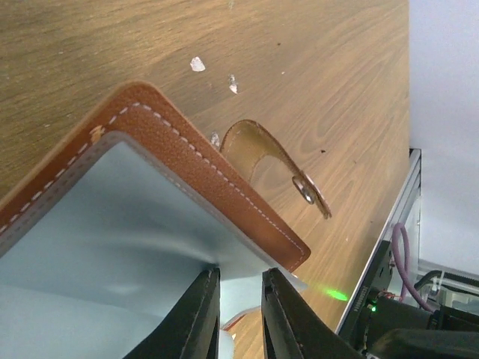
(1) Current distance from fingertips to the leather near 247,143?
Solution: The gap is 7.3 centimeters.
